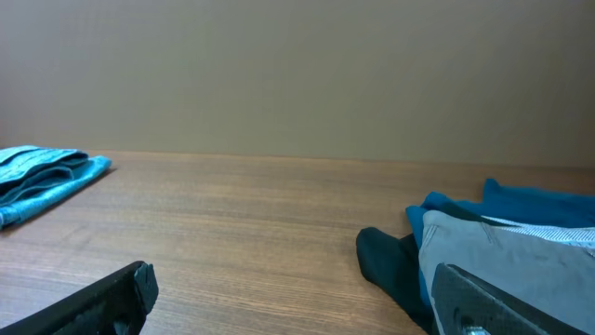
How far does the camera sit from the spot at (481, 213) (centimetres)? The estimated depth of the spot at (481, 213) from the camera is 39.9 cm.
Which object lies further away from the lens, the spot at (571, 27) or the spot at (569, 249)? Ranking the spot at (571, 27) and the spot at (569, 249) by depth, the farther comes out as the spot at (571, 27).
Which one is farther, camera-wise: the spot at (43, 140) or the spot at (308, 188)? Depth comparison of the spot at (43, 140) and the spot at (308, 188): the farther is the spot at (43, 140).
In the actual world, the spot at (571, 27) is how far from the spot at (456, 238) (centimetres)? The spot at (456, 238) lies at a distance from the spot at (571, 27) of about 40.1 cm.
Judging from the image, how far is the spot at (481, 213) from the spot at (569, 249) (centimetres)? Measured point to point, the spot at (481, 213) and the spot at (569, 249) are 9.4 cm apart.
